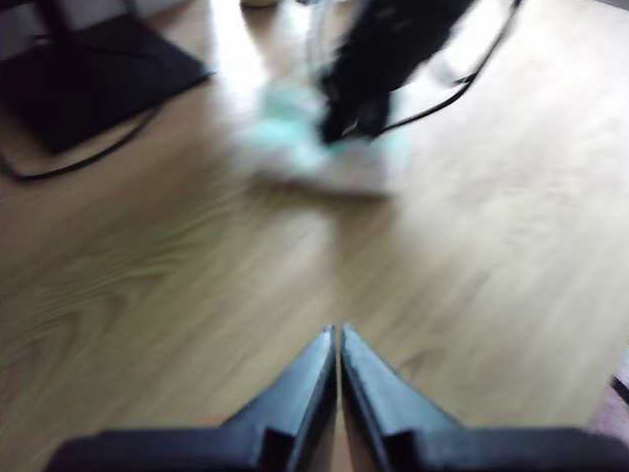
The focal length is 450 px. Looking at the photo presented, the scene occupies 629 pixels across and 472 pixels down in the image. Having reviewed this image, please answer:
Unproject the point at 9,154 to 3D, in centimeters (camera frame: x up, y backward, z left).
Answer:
(7.2, -41.1, 27.2)

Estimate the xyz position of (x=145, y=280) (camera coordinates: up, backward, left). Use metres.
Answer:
(-0.032, -0.326, 0.120)

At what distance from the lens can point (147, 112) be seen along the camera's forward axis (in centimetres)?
44.8

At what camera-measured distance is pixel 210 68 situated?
19.15 inches

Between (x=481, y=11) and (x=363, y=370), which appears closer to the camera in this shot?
(x=363, y=370)

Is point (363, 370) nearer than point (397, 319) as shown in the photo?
Yes

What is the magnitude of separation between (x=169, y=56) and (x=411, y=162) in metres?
0.290

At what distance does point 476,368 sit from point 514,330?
40 mm

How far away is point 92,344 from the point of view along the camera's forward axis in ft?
0.968

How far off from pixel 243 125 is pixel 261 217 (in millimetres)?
119

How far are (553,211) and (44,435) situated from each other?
1.262 feet

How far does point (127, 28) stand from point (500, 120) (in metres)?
0.427

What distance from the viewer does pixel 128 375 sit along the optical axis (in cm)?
28.2

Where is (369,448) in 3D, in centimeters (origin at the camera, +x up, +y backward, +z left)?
(-4.1, -8.7, -1.1)

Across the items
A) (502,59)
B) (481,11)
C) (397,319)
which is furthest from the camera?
(481,11)

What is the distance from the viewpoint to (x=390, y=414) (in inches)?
3.25

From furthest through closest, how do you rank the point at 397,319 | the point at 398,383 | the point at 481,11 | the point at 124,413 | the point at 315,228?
the point at 481,11 → the point at 315,228 → the point at 397,319 → the point at 124,413 → the point at 398,383

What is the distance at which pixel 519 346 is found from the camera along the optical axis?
29.1 cm

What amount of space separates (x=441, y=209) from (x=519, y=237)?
62 mm

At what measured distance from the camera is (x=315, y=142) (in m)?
0.420

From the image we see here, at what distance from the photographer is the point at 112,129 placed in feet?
1.416

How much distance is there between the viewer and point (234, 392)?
0.274 metres

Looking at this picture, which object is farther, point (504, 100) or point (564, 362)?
point (504, 100)
